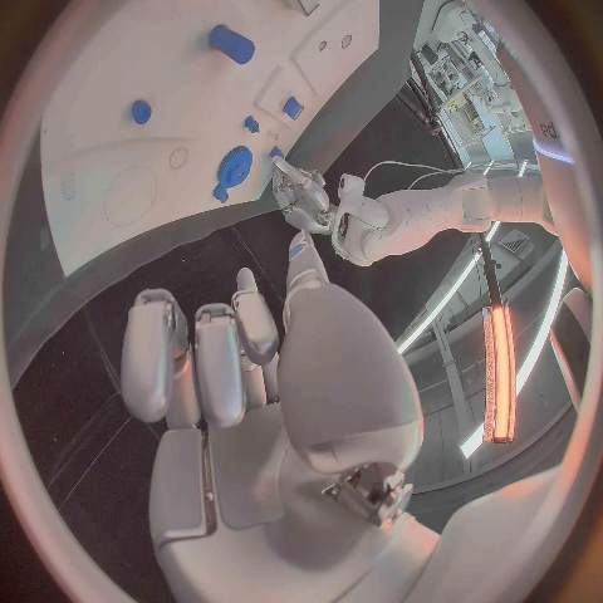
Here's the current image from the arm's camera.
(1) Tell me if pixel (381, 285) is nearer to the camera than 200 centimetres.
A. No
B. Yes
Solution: B
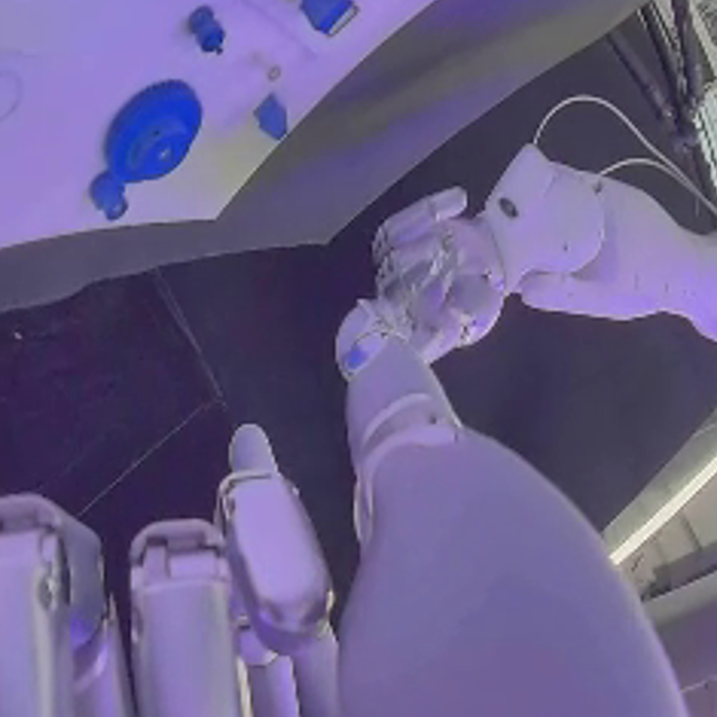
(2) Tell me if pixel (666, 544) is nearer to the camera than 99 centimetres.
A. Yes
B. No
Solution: B
